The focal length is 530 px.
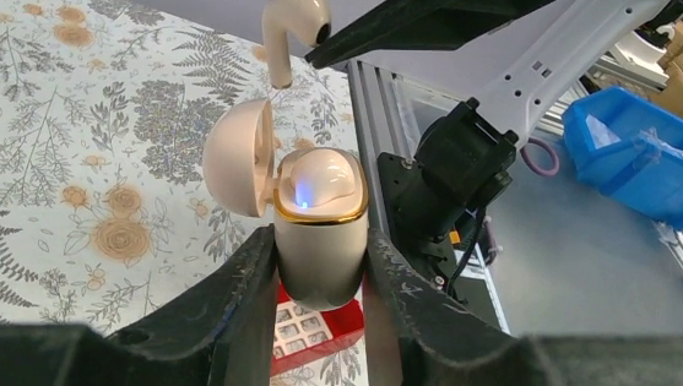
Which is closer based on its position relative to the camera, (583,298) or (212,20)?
(583,298)

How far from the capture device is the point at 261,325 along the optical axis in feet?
0.338

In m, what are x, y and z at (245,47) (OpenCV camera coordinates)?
(-0.128, -0.195, 0.695)

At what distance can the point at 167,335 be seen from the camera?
0.242ft

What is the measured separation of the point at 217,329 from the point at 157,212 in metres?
0.403

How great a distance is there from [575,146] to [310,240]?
2.706 ft

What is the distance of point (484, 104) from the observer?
47.8cm

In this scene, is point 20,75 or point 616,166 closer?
point 20,75

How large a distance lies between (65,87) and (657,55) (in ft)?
4.472

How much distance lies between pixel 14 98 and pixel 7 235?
0.517 feet

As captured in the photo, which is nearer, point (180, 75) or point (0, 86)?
point (0, 86)

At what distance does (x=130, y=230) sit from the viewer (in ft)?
1.416

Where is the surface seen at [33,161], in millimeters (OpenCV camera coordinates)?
(-261, -27, 436)

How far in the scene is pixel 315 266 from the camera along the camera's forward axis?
12.0 cm

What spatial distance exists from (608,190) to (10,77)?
2.652 ft

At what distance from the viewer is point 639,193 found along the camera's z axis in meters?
0.816

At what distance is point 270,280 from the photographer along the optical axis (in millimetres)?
118

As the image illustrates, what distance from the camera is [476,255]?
600mm

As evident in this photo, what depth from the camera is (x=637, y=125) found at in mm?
881

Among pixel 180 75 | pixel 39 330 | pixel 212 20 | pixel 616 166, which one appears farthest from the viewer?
pixel 616 166

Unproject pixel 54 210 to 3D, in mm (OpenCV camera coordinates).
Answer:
(-230, 14, 414)

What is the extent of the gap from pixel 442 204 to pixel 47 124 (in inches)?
15.00

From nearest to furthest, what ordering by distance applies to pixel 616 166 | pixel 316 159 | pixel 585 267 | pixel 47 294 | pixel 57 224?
pixel 316 159 < pixel 47 294 < pixel 57 224 < pixel 585 267 < pixel 616 166
